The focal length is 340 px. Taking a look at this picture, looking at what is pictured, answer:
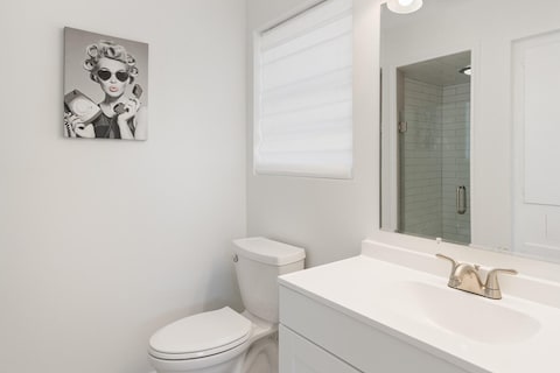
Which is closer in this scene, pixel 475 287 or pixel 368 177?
pixel 475 287

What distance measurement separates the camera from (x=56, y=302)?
157cm

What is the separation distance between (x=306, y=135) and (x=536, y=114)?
98 centimetres

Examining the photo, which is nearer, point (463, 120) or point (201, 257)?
point (463, 120)

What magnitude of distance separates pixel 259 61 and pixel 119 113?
880 millimetres

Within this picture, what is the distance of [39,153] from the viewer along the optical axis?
4.84ft

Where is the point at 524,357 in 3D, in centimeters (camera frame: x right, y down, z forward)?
(49, 34, 73)

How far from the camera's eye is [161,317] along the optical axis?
188 centimetres

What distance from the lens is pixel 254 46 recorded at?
79.7 inches

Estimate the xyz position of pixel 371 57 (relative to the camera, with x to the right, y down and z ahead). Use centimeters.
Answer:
(38, -54, 139)

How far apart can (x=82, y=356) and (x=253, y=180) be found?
124 cm

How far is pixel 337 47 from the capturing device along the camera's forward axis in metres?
1.57

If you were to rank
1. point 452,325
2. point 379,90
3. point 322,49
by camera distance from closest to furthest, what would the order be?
point 452,325
point 379,90
point 322,49

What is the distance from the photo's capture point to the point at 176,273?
6.29 ft

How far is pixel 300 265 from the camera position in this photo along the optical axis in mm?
1683

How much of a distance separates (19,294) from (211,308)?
3.17 feet

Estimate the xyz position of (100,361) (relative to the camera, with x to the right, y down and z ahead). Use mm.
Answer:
(-883, 858, 1702)

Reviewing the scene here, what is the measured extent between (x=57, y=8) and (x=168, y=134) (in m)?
0.76

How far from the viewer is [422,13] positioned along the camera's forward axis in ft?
4.05

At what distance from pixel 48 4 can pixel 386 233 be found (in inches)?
70.1

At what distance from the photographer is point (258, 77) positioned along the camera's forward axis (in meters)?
2.05

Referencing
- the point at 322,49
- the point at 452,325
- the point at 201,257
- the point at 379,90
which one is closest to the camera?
the point at 452,325

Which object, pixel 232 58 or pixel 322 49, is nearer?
pixel 322 49
